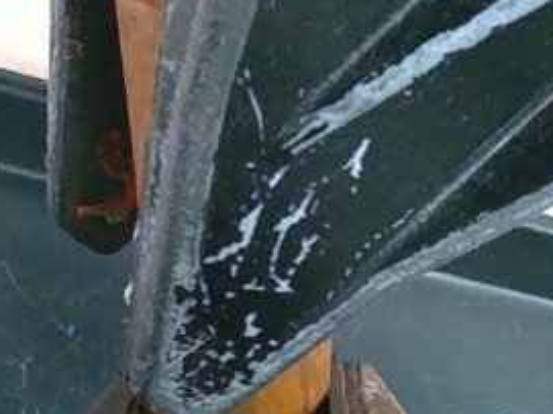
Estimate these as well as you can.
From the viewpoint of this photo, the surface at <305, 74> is 79 mm away.
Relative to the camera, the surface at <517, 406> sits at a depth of 251 mm.
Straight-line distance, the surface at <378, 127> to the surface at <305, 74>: 11 mm.
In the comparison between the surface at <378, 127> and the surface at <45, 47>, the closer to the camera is the surface at <378, 127>.
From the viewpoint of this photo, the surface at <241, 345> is 93 mm away.
